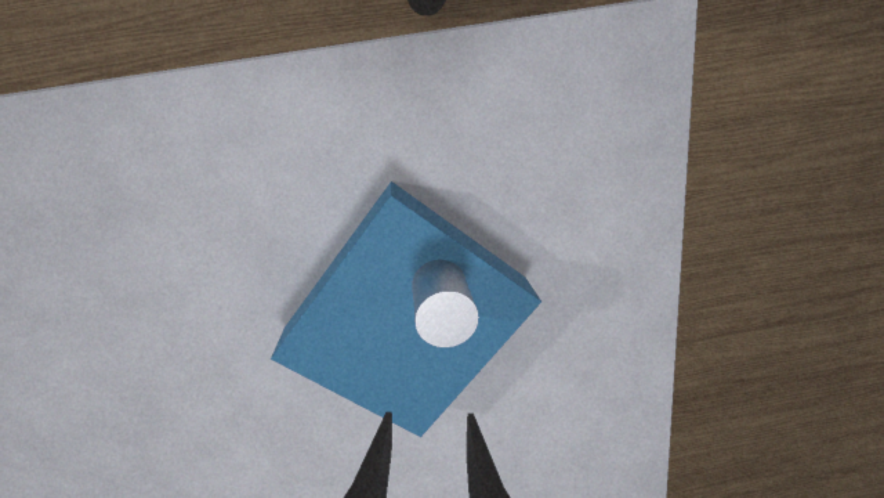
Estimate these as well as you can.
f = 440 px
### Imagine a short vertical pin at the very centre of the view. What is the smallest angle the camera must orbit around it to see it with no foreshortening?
approx. 68°

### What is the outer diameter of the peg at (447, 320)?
approx. 1.7 in

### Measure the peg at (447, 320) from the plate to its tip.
approx. 2.2 in

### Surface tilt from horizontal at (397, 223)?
approx. 0°

